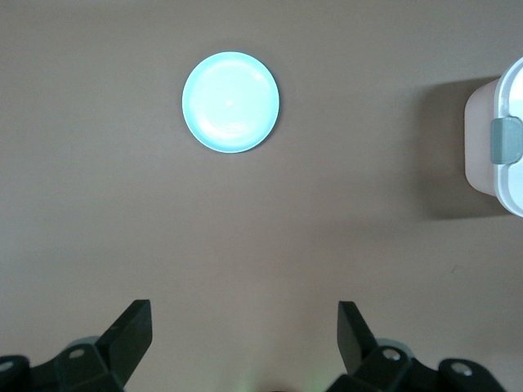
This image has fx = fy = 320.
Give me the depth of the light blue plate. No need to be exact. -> 605 millimeters.
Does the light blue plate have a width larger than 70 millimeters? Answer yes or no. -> Yes.
